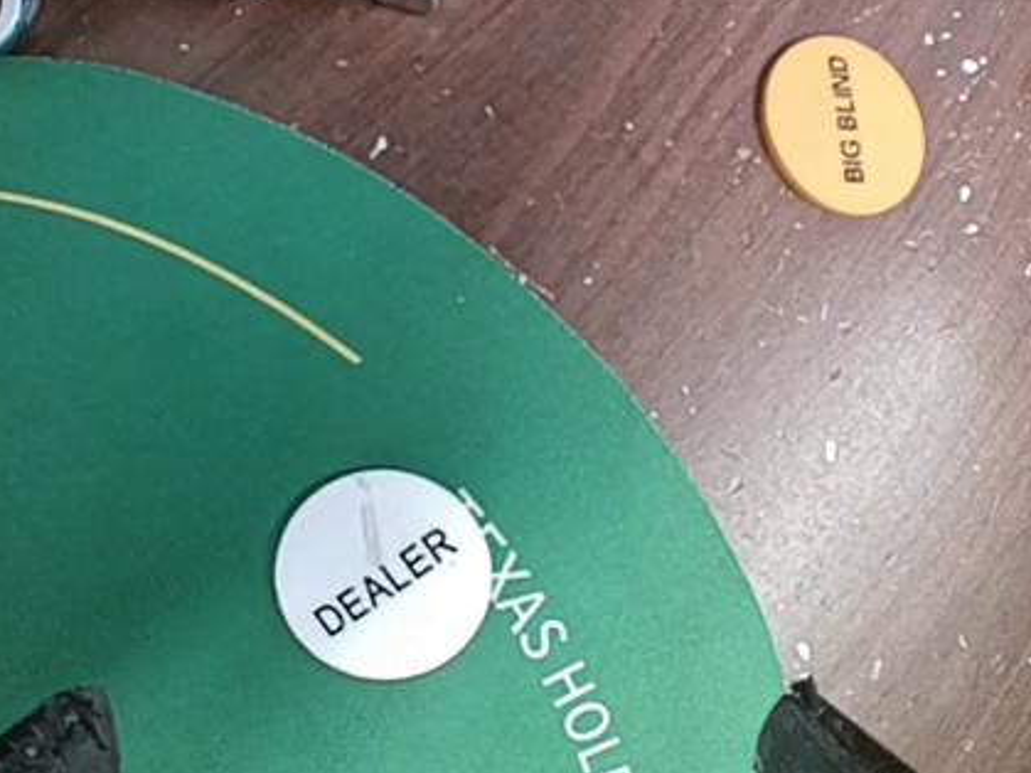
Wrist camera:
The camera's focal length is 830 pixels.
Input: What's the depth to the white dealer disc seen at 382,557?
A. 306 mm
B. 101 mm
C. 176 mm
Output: C
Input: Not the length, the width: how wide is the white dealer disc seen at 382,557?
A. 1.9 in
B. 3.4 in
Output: A
